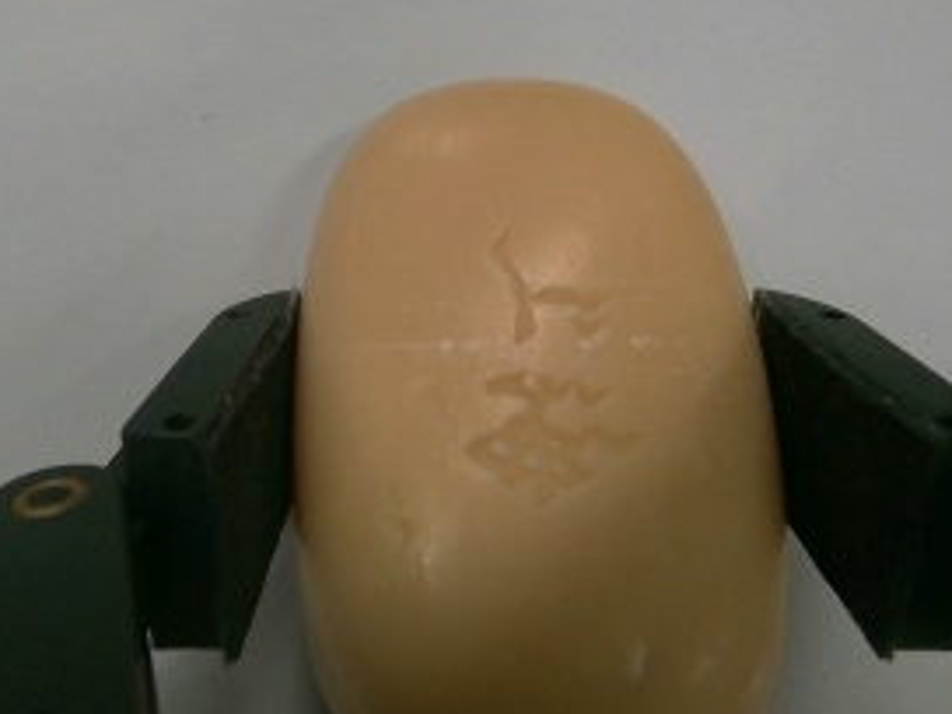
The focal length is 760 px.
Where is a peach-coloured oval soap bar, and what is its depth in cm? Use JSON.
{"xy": [540, 512], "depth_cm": 7.0}
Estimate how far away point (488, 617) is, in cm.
6.7
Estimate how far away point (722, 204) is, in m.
0.123
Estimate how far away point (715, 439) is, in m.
0.075
